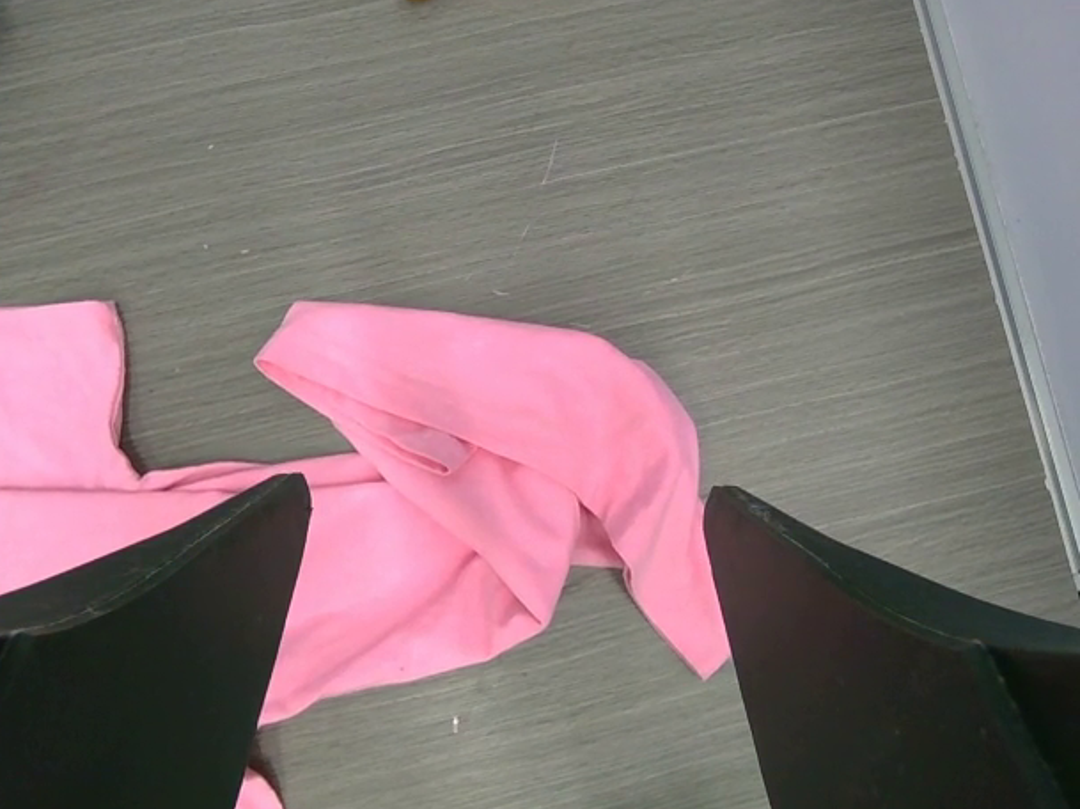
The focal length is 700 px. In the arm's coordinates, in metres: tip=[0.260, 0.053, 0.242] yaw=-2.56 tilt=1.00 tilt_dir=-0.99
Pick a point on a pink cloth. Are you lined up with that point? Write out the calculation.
Pink cloth: pixel (525, 453)
Where the gripper would land if it went straight down: (507, 500)
Gap right in the picture ≈ 0.009 m
Gap up in the picture ≈ 0.024 m
Picture right, in the arm's axes = (cos(yaw), sin(yaw)) = (cos(-2.56), sin(-2.56)) = (-0.836, -0.549)
Picture up, in the arm's axes = (-sin(yaw), cos(yaw)) = (0.549, -0.836)
Move = gap right × picture right + gap up × picture up = 0.009 × (-0.836, -0.549) + 0.024 × (0.549, -0.836) = (0.006, -0.025) m
Goal = tip + move = (0.260, 0.053) + (0.006, -0.025) = (0.266, 0.028) m
Length of the move = √(0.006² + (-0.025)²) = 0.026 m
Lined up (within 0.02 m)? 0.026 ≥ 0.02, so no
